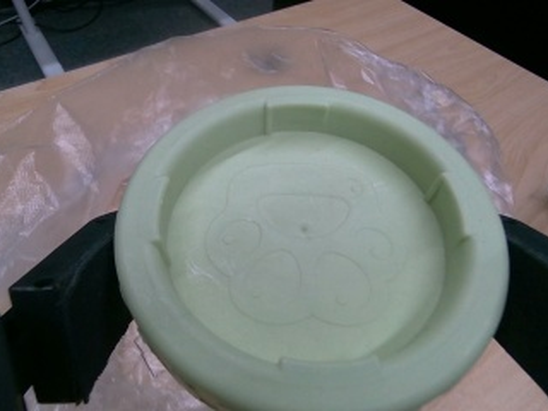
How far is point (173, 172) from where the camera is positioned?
8.2 centimetres

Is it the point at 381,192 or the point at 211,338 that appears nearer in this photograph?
the point at 211,338

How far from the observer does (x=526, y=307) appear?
74 millimetres

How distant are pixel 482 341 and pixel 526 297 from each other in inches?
0.71

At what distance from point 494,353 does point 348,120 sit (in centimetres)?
20.2

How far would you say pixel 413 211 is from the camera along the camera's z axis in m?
0.086

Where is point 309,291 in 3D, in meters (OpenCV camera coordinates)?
(0.007, 0.017, 0.075)

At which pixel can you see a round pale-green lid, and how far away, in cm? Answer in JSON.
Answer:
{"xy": [309, 249], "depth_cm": 8.0}

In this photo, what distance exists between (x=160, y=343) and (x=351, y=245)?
4.3 cm

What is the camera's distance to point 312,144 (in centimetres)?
9.5

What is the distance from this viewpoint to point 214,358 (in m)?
0.060

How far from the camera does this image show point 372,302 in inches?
2.94

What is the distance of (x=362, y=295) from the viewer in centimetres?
7.5

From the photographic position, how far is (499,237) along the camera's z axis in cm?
7.6

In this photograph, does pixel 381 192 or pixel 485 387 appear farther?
pixel 485 387

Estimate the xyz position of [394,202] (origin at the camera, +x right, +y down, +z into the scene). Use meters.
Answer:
(0.028, -0.001, 0.087)

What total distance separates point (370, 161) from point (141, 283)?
0.198 feet
